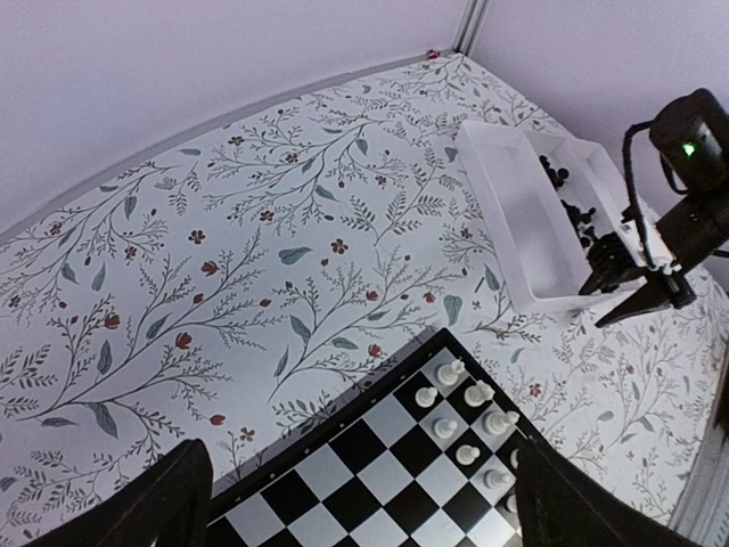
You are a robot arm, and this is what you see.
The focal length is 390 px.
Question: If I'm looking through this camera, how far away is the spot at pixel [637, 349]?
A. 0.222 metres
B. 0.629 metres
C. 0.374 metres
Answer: C

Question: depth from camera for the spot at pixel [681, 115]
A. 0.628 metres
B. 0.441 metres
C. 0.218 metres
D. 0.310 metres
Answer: C

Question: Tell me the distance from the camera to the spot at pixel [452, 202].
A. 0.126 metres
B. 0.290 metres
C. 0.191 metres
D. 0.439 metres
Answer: D

